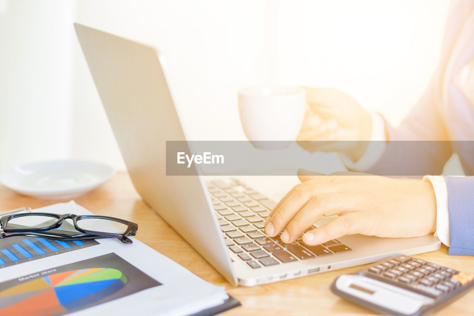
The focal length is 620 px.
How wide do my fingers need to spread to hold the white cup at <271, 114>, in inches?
3.0 in
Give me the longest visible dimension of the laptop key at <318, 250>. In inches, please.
1.1 in
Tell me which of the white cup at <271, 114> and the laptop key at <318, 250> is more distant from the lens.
the white cup
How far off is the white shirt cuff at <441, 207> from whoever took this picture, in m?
0.658 m
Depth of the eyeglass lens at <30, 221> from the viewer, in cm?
67.8 cm
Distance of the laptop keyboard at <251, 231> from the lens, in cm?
65.7 cm
